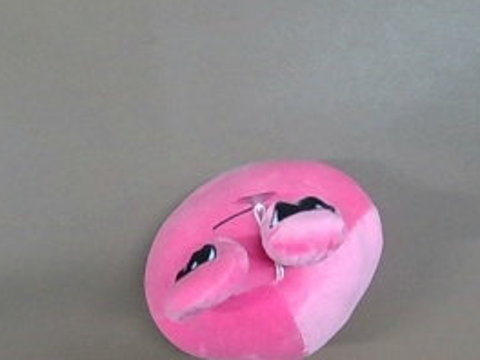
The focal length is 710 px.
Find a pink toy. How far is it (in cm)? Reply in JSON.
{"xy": [264, 275], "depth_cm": 45.9}
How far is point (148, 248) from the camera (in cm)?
61.9
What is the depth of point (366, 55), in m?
0.580
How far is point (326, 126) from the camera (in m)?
0.592
